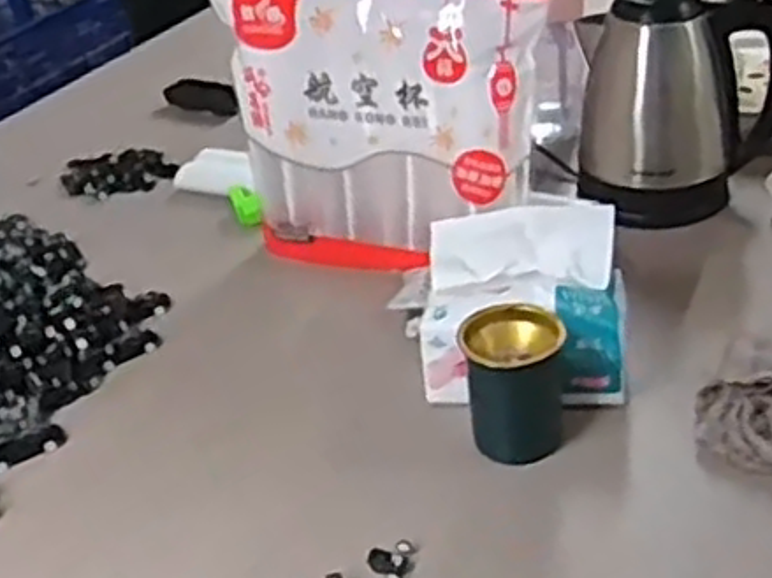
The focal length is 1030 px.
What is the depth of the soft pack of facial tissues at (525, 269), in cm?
82.7
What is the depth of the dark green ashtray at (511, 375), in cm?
77.7
